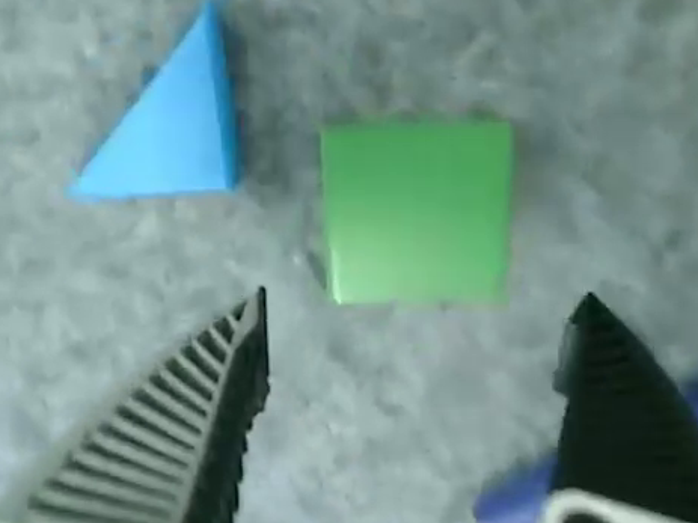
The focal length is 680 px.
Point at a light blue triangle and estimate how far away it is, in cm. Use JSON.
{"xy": [171, 146], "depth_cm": 13.0}
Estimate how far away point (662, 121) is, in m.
0.132
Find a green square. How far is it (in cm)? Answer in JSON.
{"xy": [416, 192], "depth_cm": 13.1}
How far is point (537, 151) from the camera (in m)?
0.135
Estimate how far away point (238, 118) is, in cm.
13.5
